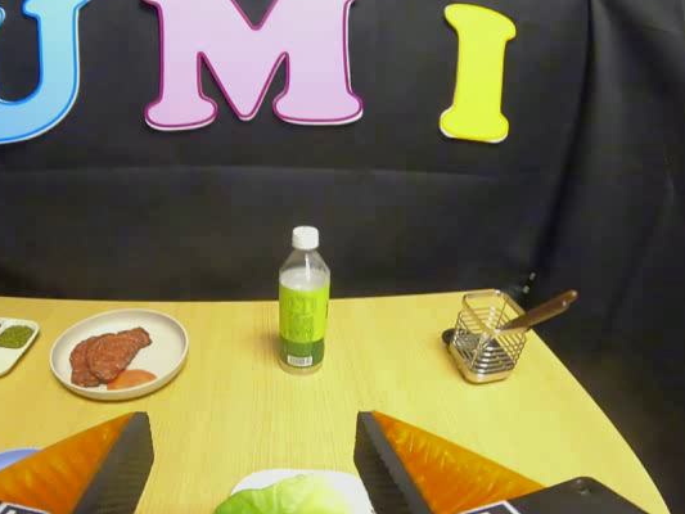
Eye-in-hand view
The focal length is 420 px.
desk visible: yes
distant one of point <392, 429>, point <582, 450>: point <582, 450>
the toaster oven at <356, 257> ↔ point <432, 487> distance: toaster oven not visible
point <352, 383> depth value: 0.525 metres
